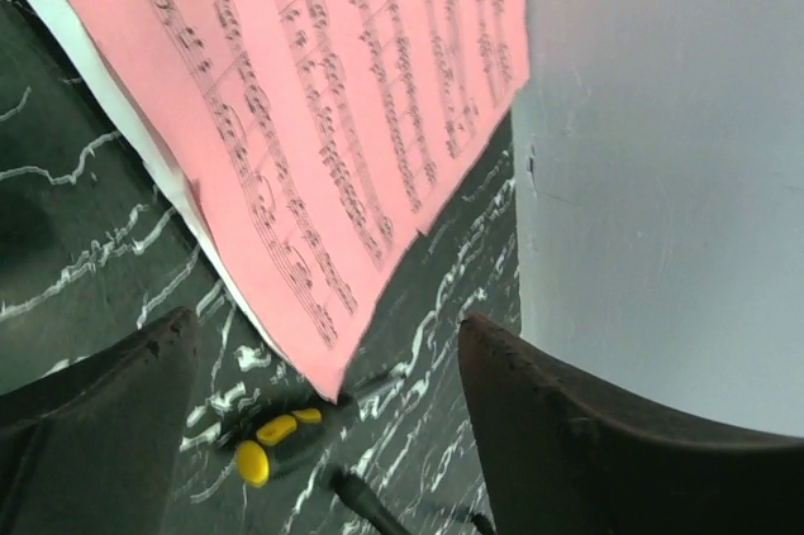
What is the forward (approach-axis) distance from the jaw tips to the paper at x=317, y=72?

Roughly 0.122 metres.

